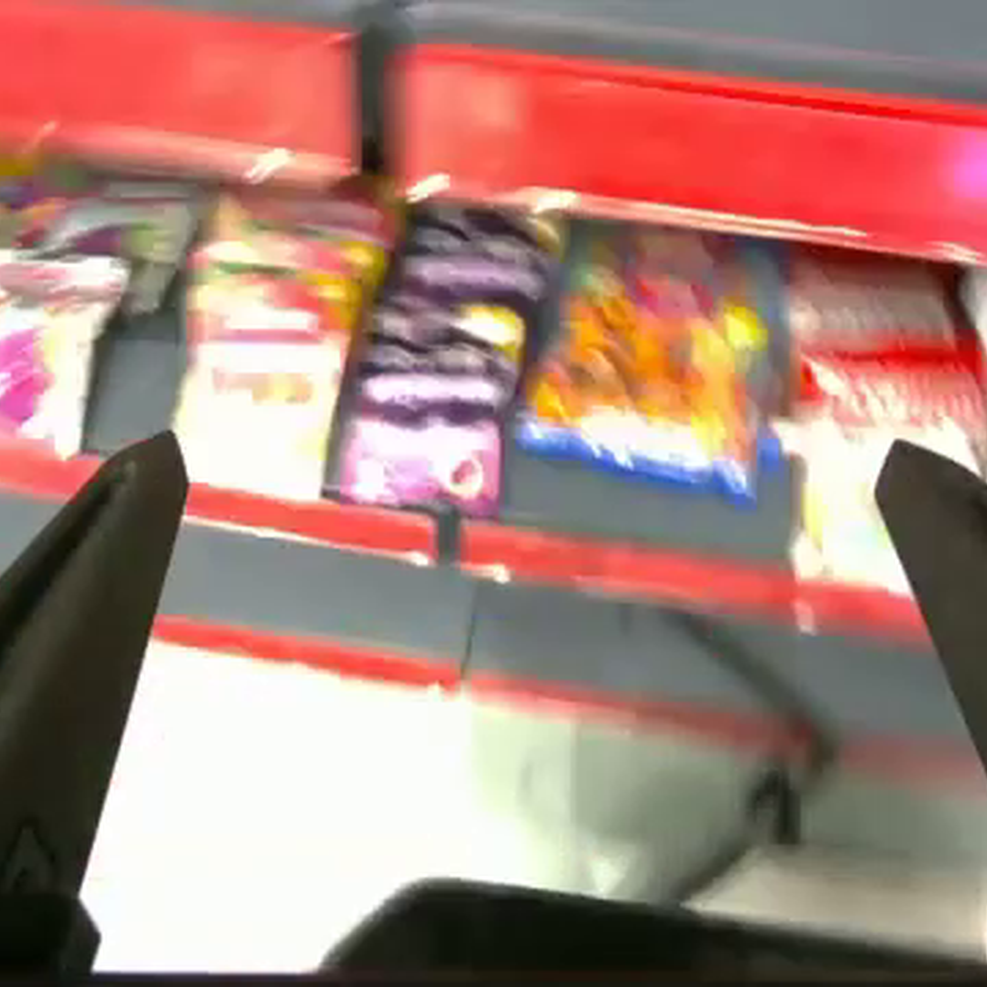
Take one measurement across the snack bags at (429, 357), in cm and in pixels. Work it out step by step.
Physical size ~ 12.3 cm
Edges: (356, 340), (519, 378)
Apparent size = sqrt((519 - 356)**2 + (378 - 340)**2) = 167 px
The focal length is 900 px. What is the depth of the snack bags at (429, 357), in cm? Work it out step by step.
Distance from the camera = focal length * physical size / apparent size = 900 * 12.3 / 167 = 66.3 cm
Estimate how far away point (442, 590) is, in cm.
100.3
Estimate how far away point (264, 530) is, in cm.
65.0
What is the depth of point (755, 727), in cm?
97.0
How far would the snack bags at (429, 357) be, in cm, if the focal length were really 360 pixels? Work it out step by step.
Distance from the camera = focal length * physical size / apparent size = 360 * 12.3 / 167 = 26.5 cm
